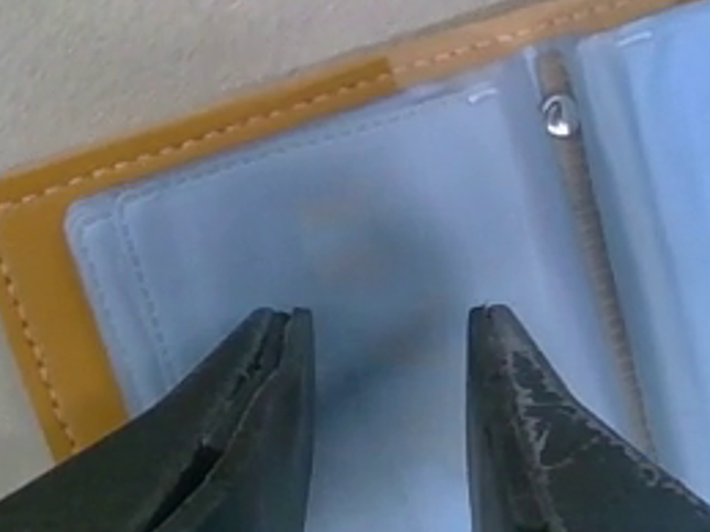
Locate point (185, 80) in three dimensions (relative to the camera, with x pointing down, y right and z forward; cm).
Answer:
(-2.4, -2.2, 15.5)

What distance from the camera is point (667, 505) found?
8.4cm

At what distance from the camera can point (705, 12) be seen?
153 mm

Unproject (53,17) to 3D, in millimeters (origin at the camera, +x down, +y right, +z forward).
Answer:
(-31, -38, 149)

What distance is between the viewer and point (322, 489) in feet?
0.53

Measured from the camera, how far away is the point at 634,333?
16.8 cm

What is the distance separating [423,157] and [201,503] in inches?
3.00

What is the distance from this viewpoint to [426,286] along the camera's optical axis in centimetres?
15.8

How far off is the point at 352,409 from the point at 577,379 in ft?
0.11

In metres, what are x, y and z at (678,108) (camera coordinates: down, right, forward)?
(-0.021, 0.044, 0.156)

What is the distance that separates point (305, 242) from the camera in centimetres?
15.3

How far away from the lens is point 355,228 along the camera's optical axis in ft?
0.51

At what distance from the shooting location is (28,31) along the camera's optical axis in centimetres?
14.9

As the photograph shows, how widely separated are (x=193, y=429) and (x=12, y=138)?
66mm

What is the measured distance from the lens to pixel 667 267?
16.3 centimetres
